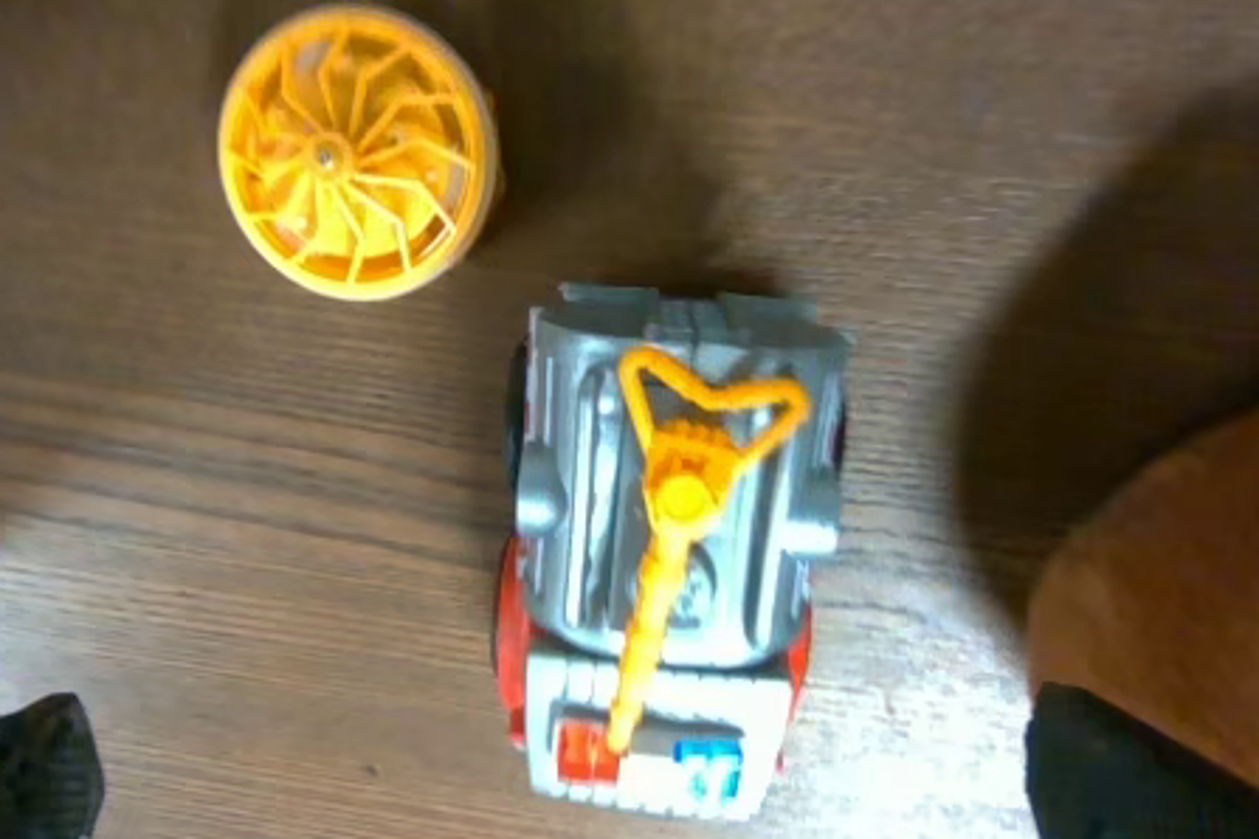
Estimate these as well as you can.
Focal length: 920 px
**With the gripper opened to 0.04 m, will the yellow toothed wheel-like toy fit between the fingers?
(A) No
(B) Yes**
(A) No

